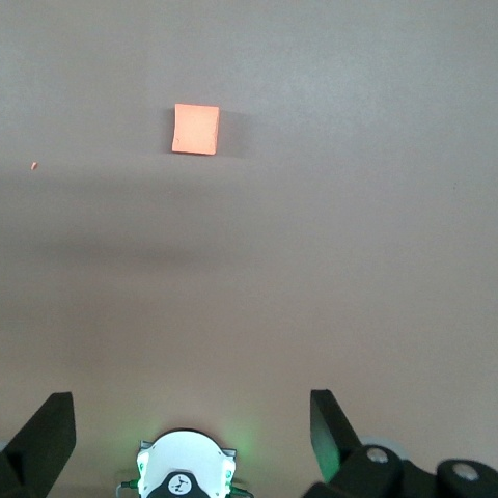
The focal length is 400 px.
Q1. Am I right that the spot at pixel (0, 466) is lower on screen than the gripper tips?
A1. Yes

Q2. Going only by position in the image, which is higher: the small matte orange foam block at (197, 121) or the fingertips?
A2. The small matte orange foam block at (197, 121)

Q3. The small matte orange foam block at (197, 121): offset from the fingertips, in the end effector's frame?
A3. 15mm to the left, 189mm up and 406mm forward

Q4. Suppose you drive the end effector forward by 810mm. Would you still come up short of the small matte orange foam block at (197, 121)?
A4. No

